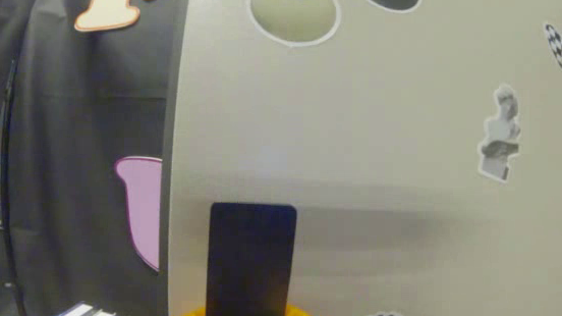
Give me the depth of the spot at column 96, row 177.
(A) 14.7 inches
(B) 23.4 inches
B
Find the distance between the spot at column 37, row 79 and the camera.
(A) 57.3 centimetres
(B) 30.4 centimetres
A
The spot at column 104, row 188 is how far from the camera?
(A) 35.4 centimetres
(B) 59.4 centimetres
B
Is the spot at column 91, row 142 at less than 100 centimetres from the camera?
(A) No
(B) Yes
B
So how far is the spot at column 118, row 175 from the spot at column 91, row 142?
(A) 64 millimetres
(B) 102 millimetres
B
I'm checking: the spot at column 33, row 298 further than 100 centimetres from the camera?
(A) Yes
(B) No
B
